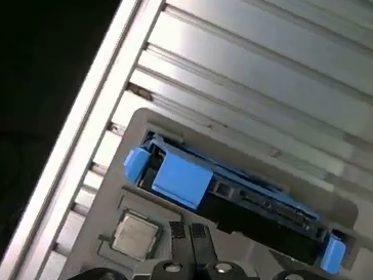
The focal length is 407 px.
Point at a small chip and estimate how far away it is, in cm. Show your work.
Pixel: (134, 234)
Edge pixels: (117, 227), (153, 246)
Size in the image = sqrt((153 - 117)**2 + (246 - 227)**2) = 41 px
Physical size ~ 3.5 cm
Depth = focal length * physical size / size in the image = 407 * 3.5 / 41 = 34.7 cm
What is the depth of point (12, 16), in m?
1.219
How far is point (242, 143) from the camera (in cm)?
36.9
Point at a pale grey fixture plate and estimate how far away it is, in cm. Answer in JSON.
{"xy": [141, 132], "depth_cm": 35.5}
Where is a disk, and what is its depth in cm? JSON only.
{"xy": [244, 199], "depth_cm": 21.1}
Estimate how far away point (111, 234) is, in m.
0.352
